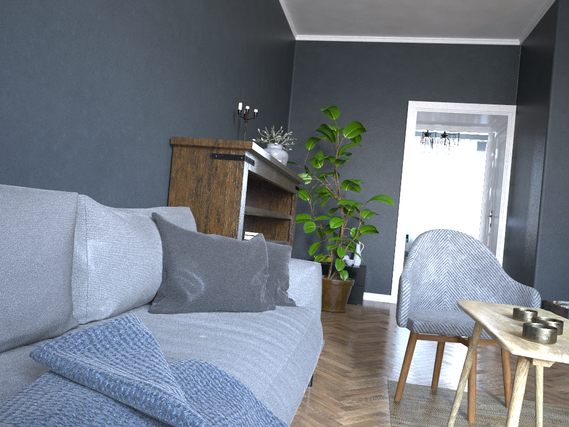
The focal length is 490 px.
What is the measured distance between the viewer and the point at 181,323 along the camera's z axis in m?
1.56

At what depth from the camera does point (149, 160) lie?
245 cm

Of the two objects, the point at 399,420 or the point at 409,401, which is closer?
the point at 399,420

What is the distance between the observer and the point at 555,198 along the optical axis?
166 inches

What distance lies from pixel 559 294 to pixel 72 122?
4.05 m

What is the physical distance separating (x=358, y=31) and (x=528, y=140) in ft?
7.15

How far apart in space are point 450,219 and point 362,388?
7992 mm

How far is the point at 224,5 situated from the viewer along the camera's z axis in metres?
3.31

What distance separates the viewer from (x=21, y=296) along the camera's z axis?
105 cm

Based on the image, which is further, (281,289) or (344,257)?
(344,257)

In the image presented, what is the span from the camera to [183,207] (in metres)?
2.27

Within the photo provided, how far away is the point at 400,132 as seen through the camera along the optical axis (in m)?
5.58

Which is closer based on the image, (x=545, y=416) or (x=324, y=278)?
(x=545, y=416)

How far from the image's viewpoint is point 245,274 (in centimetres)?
182

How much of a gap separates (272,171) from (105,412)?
261 cm

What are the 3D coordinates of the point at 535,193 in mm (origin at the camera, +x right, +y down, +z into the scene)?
(2245, -247, 4408)

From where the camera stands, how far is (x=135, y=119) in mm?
2276

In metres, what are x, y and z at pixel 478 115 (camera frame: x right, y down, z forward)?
(2.25, -1.23, 5.71)

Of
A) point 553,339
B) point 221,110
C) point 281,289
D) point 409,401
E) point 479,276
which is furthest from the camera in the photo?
point 221,110

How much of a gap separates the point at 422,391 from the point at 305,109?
13.2ft

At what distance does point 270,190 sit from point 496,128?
331 cm

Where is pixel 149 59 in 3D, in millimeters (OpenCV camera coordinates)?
(-644, -772, 2356)

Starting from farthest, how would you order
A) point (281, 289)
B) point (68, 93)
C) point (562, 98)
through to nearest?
1. point (562, 98)
2. point (281, 289)
3. point (68, 93)
